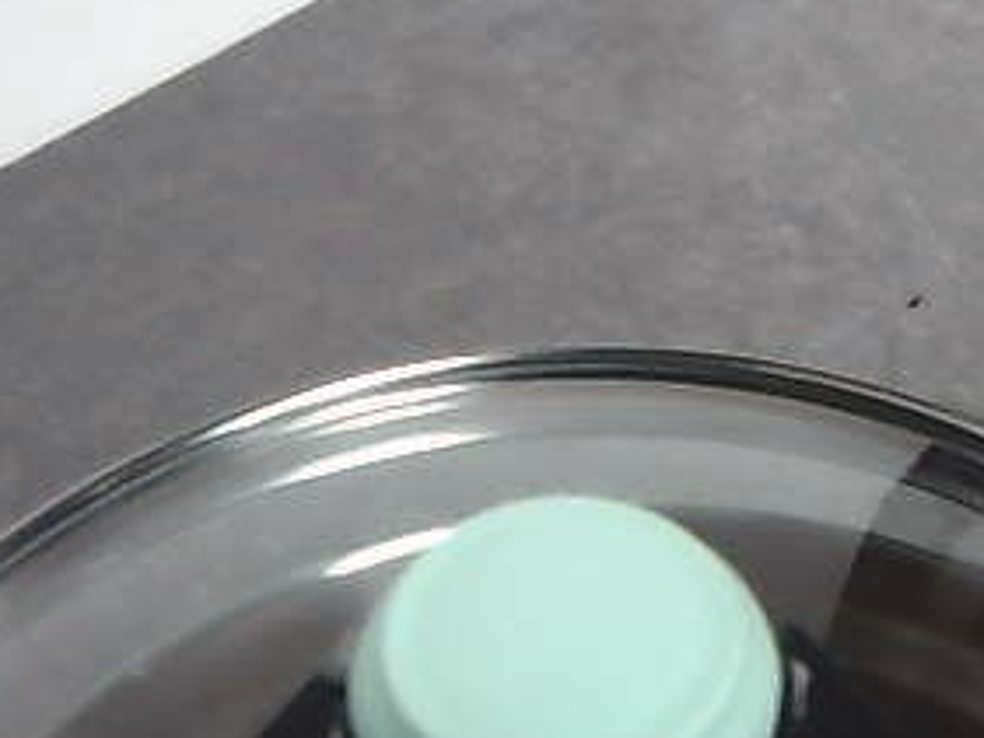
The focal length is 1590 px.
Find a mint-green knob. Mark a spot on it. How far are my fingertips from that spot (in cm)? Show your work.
Where the fingertips would meet: at (581, 694), depth ≈ 12.3 cm
Mint-green knob: at (562, 680), depth ≈ 10.6 cm
Forward = object depth - fingertip depth = 10.6 - 12.3 = -1.7 cm
Right of the fingertips ≈ -0.1 cm
Down from the fingertips ≈ -0.5 cm
Straight-line distance = √(forward² + right² + down²) = √((-1.7)² + (-0.1)² + (-0.5)²) = 1.8 cm
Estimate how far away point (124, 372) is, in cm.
44.9
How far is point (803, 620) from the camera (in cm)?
17.9
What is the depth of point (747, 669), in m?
0.107
